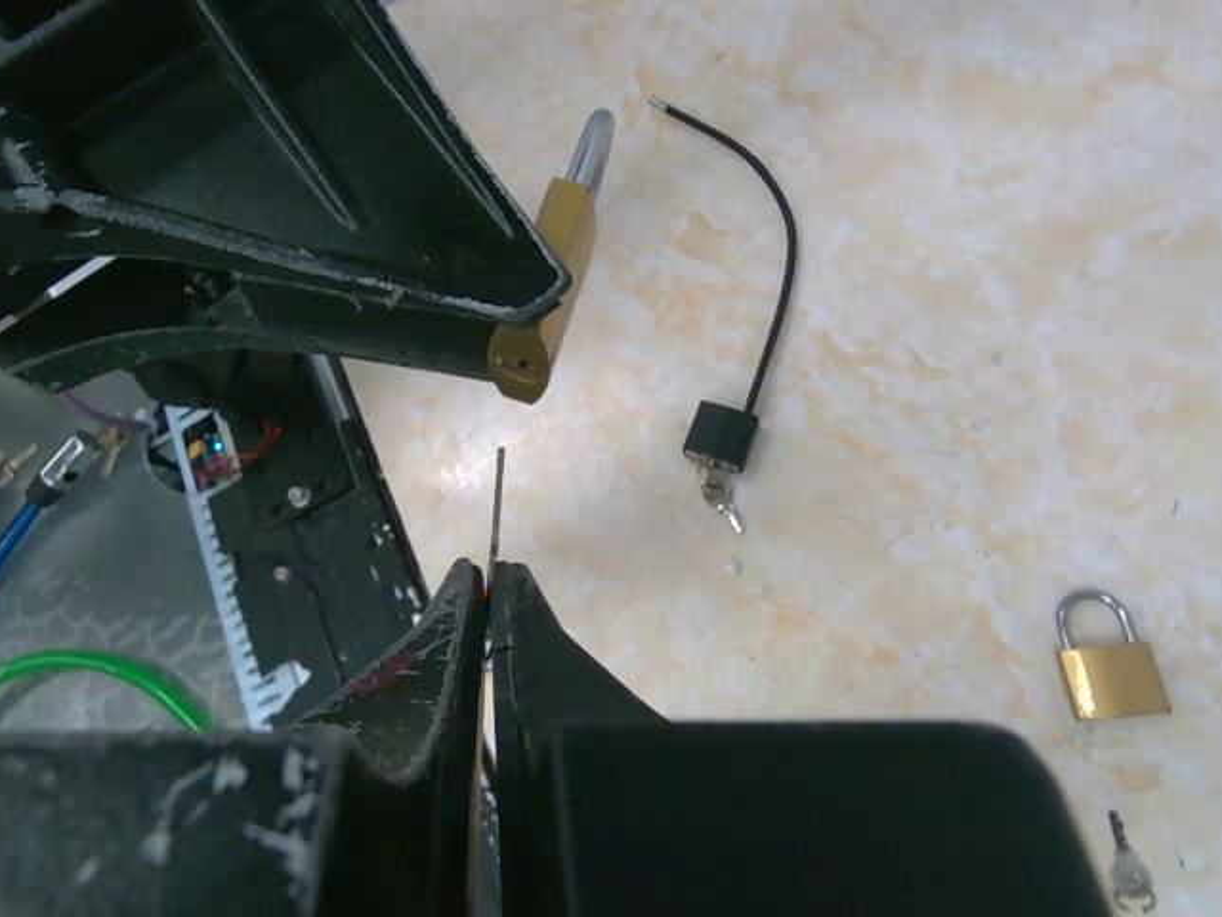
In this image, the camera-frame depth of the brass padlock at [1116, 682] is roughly 36.6 cm.
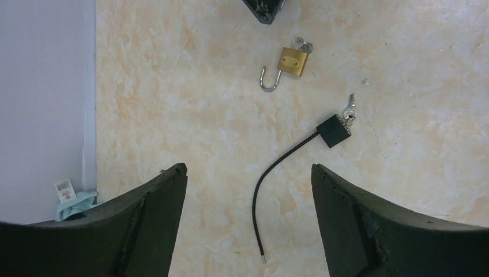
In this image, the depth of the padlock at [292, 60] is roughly 33.4 cm.
